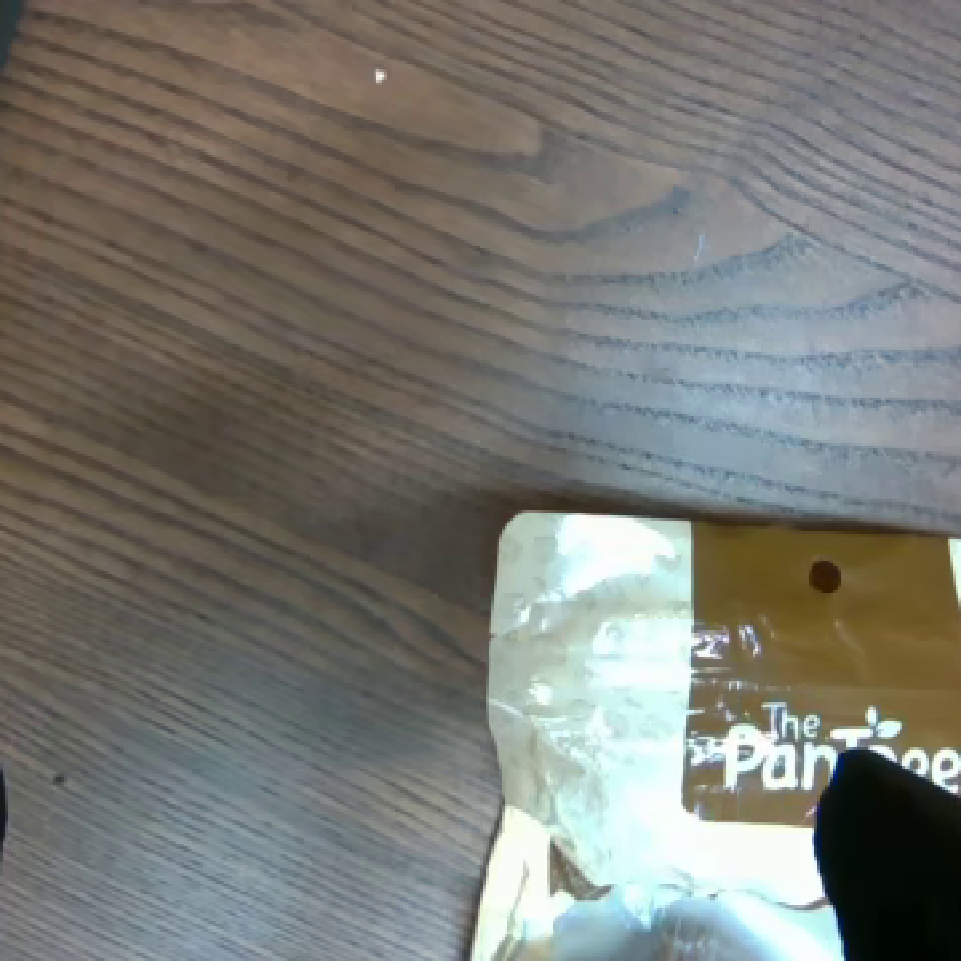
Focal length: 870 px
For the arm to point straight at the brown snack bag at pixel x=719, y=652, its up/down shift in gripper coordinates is 4.4 cm down.
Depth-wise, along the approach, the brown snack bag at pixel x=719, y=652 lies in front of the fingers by 8.2 cm.
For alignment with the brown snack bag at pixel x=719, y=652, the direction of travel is right.
